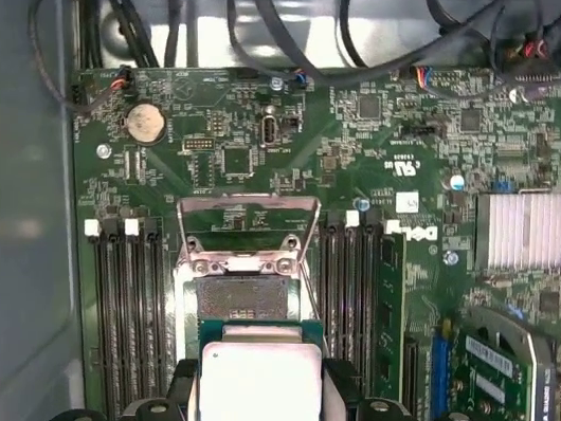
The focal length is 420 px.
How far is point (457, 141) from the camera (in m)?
0.237
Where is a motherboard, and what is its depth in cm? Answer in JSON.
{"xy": [380, 208], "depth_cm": 23.9}
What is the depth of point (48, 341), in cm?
19.7
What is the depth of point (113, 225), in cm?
21.6
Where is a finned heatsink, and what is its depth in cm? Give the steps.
Position in the image: (521, 226)
Endpoints: (520, 194), (520, 270)
Size in pixels = 270 - 194 = 76 px
True size ≈ 4.3 cm
Depth = focal length * true size / size in pixels = 420 * 4.3 / 76 = 23.8 cm
